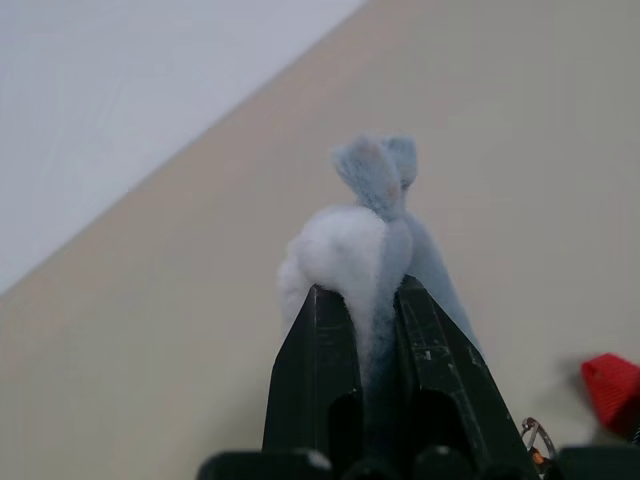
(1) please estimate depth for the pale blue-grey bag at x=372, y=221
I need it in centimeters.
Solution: 8.4 cm
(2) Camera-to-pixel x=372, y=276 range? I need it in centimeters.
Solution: 7.8 cm
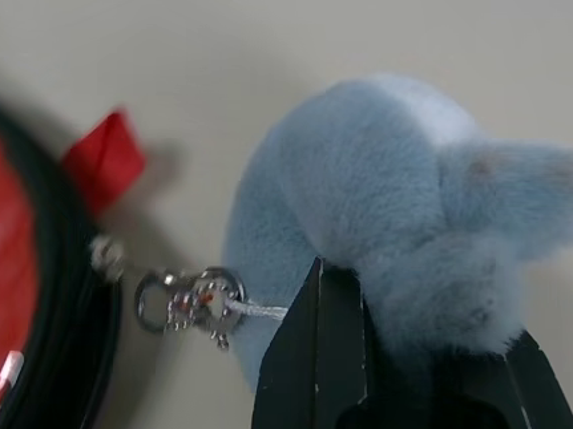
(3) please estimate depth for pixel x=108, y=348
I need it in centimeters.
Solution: 15.1 cm
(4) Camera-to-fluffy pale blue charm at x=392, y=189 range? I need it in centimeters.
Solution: 7.2 cm
